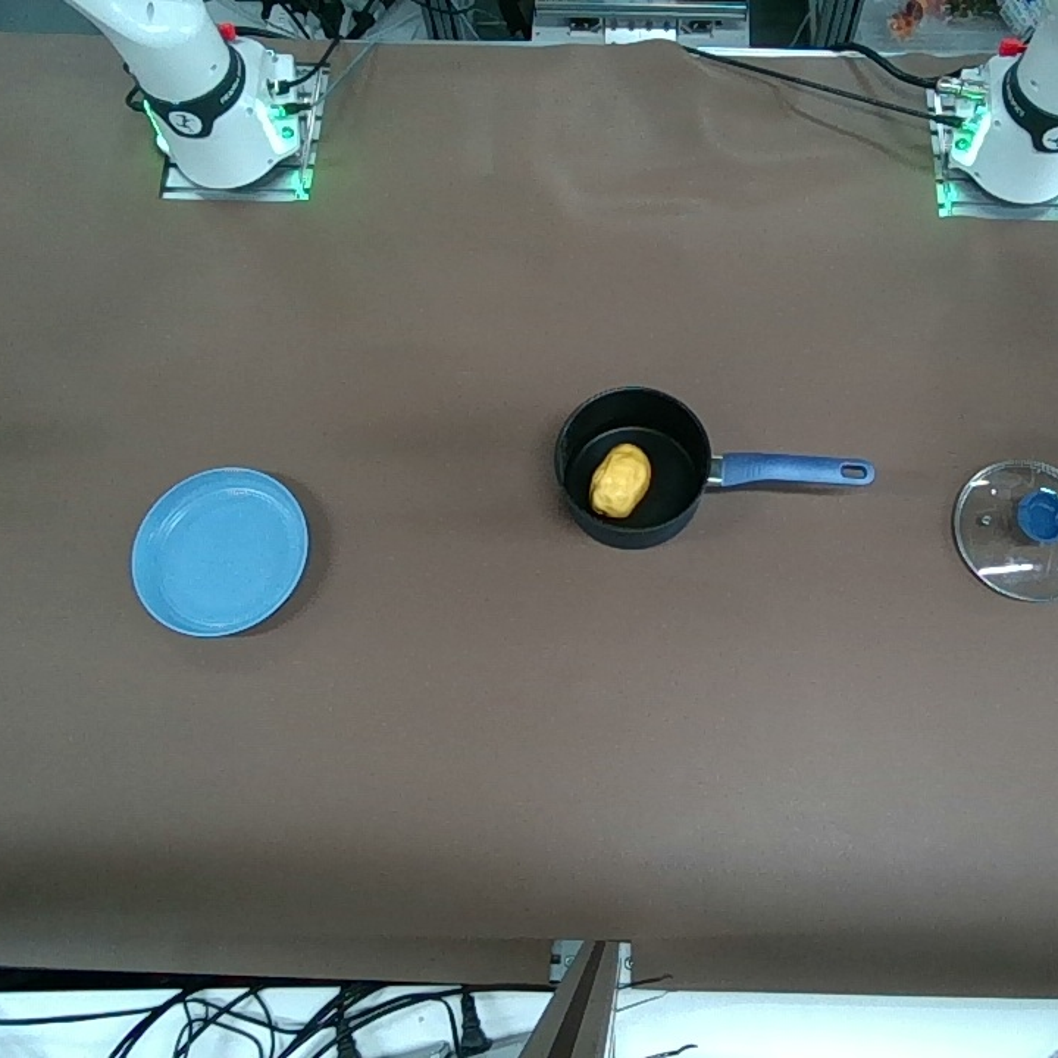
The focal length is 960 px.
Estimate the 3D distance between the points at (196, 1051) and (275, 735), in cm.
30.5
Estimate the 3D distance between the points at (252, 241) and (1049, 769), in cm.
114.2
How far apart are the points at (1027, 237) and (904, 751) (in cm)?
68.5
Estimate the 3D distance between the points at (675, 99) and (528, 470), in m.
0.56
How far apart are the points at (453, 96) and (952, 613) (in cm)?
94.0
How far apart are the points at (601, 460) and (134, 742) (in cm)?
59.4
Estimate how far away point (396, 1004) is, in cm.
94.8
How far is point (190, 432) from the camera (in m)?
1.15
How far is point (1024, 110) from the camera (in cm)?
113.3
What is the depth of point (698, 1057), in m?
0.95
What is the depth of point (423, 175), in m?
1.27
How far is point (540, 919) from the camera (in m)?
0.97
